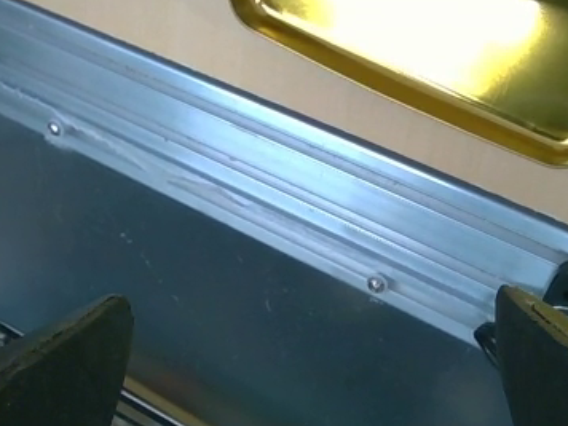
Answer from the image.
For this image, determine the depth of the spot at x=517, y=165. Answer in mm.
The spot at x=517, y=165 sits about 272 millimetres away.

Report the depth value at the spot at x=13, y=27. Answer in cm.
About 41.1 centimetres.

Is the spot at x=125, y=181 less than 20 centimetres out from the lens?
no

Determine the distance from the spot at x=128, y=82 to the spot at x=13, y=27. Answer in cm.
Looks like 9.4 centimetres.

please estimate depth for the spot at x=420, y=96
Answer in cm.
Roughly 27.6 centimetres from the viewpoint.

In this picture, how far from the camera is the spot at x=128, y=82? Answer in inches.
It's 14.9 inches away.

